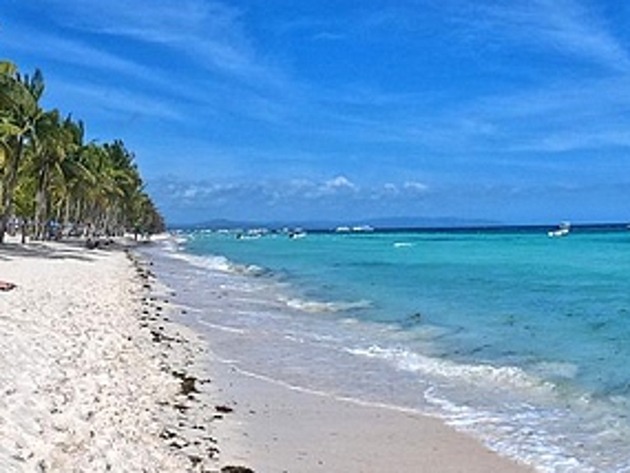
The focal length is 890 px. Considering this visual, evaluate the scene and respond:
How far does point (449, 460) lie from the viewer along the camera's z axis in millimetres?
8837

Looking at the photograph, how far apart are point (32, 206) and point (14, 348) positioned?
6781 centimetres

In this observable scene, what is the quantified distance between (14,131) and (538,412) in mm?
35999

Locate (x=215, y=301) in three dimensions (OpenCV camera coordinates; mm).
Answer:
(-3144, 2020, 28023)

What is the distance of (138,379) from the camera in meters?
12.0

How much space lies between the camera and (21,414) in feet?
27.5

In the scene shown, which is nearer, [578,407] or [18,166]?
[578,407]

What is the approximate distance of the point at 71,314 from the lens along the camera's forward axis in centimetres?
1747

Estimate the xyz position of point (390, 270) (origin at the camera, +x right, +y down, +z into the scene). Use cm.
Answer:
(388, 173, 4640)

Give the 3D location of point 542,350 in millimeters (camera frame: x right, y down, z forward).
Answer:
(4106, 2037, 16254)

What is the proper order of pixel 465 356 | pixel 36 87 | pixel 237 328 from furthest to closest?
pixel 36 87 → pixel 237 328 → pixel 465 356

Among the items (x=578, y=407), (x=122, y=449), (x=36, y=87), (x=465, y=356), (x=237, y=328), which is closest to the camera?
(x=122, y=449)

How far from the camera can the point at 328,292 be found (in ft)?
106

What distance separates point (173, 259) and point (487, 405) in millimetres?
55271

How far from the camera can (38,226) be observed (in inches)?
2464

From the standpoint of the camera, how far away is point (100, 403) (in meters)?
9.81

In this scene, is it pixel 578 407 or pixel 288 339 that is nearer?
pixel 578 407

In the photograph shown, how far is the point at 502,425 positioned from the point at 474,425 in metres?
0.33

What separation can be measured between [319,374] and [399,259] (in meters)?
47.7

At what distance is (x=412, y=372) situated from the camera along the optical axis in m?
14.1

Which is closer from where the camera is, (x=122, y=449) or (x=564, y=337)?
(x=122, y=449)

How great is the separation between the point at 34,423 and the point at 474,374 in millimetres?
7585

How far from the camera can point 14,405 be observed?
8653 millimetres
